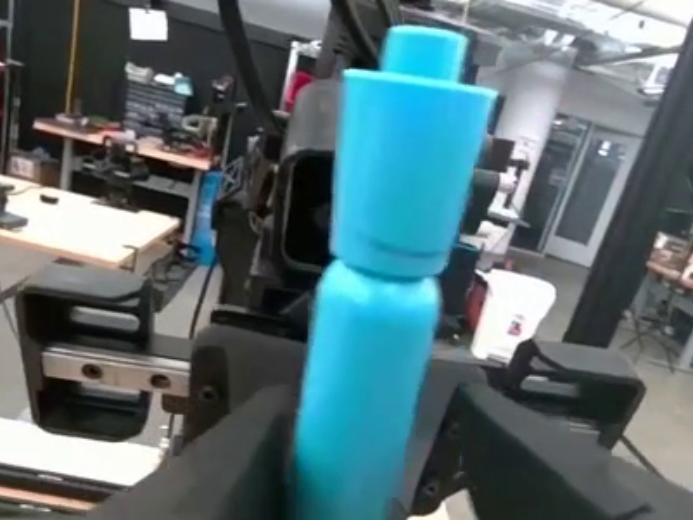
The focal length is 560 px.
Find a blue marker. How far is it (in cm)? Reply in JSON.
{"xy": [412, 130], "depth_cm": 6.7}
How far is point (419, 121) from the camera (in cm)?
6.7
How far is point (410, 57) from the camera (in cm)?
7.2
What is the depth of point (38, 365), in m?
0.163
